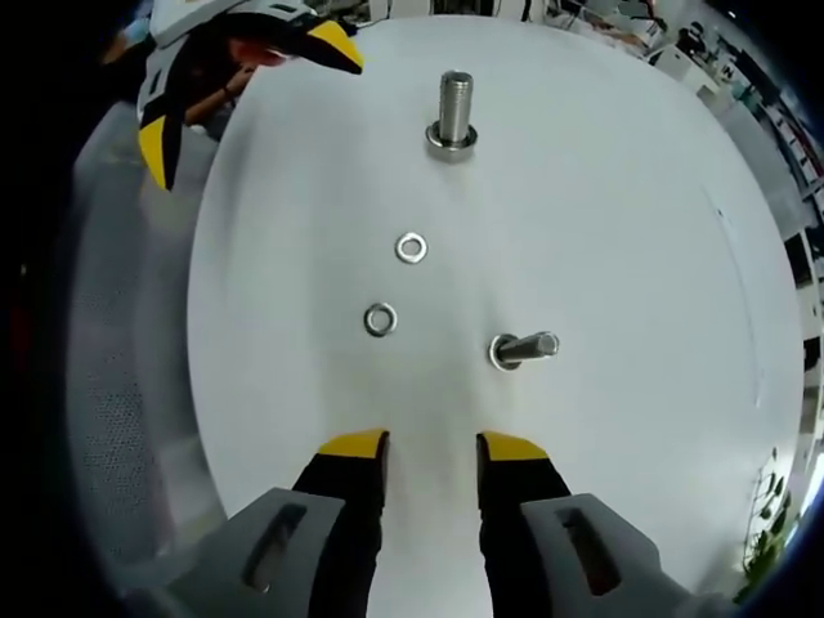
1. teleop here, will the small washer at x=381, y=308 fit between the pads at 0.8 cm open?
no
